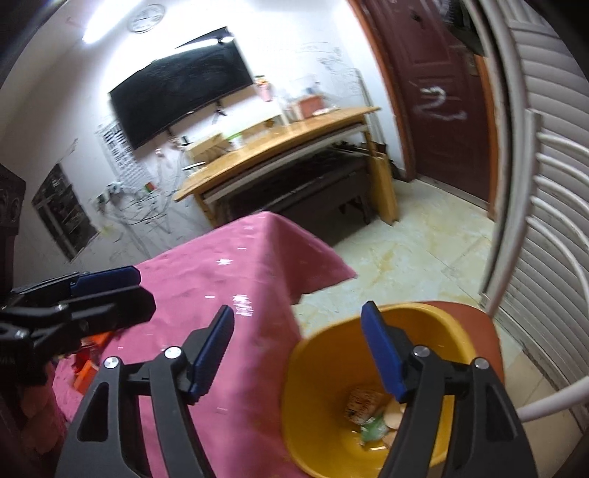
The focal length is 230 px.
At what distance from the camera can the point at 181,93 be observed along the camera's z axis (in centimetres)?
109.7

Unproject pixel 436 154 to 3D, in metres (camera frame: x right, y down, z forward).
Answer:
(1.044, -0.707, 1.324)

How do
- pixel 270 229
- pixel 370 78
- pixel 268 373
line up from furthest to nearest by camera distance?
pixel 370 78 → pixel 270 229 → pixel 268 373

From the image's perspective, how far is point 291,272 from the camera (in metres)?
0.390

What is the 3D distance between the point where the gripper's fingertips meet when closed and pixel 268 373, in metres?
0.104

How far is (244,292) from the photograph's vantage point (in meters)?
0.230

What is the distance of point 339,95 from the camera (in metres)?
1.502

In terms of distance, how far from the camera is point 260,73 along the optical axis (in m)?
1.236

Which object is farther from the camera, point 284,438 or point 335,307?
point 335,307

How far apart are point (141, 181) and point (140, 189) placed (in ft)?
0.219

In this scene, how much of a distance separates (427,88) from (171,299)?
171.9 centimetres

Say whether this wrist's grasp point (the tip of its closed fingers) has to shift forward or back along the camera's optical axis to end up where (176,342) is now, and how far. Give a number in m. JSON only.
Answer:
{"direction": "forward", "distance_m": 0.074}

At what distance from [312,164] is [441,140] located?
95.5 centimetres

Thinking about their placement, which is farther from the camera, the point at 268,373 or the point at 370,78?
the point at 370,78

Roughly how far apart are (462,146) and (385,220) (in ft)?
2.525

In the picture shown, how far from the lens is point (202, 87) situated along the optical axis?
3.707ft

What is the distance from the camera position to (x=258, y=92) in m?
1.326

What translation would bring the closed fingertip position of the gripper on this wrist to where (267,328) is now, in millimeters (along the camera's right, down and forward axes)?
(-29, 41, 85)

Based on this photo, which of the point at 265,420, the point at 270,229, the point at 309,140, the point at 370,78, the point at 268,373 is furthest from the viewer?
the point at 370,78

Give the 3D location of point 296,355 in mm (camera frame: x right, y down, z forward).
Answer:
(2, 134, 265)

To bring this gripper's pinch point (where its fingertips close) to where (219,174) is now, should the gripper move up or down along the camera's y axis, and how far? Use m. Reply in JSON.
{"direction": "up", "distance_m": 0.371}

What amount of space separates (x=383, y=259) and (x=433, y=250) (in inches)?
11.86

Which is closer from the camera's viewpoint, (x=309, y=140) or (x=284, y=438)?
(x=284, y=438)

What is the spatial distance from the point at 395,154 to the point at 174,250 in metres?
1.904

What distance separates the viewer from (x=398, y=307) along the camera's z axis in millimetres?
263

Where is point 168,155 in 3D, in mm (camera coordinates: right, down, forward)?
(-911, -681, 1336)

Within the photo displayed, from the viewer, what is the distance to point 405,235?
4.145ft
